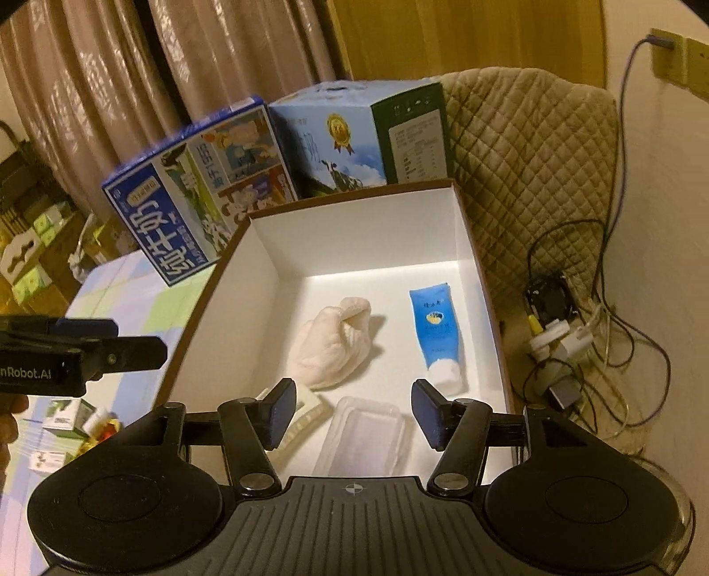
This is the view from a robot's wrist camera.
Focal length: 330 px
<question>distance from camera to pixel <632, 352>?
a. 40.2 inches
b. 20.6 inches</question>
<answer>b</answer>
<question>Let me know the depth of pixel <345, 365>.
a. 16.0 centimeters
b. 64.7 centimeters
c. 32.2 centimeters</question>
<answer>c</answer>
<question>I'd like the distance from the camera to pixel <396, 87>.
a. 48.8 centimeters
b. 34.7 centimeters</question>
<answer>b</answer>
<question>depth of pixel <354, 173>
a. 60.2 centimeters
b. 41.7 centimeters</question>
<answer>b</answer>
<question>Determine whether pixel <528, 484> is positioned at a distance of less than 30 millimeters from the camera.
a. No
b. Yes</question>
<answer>a</answer>
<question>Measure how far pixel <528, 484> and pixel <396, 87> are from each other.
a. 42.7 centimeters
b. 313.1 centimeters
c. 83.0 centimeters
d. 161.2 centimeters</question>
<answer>a</answer>
